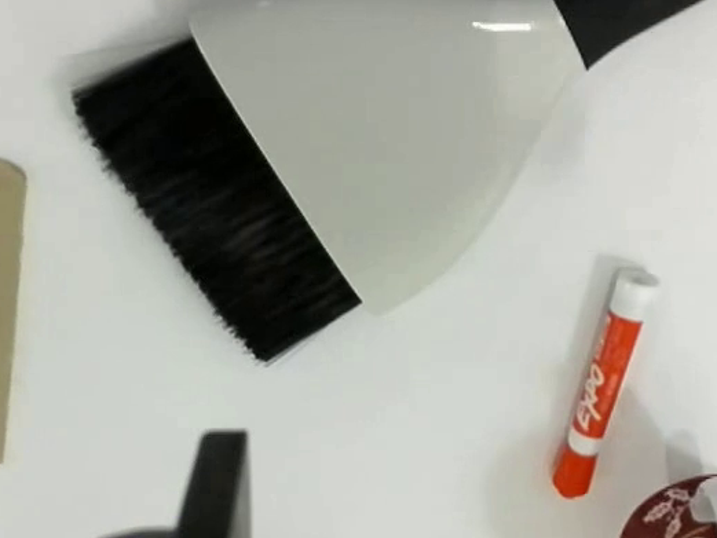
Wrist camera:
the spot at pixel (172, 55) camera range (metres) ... 0.40
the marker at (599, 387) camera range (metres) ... 0.46
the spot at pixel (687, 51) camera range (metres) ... 0.41
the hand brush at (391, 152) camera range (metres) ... 0.40
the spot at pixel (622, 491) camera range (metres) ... 0.50
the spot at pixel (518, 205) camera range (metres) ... 0.44
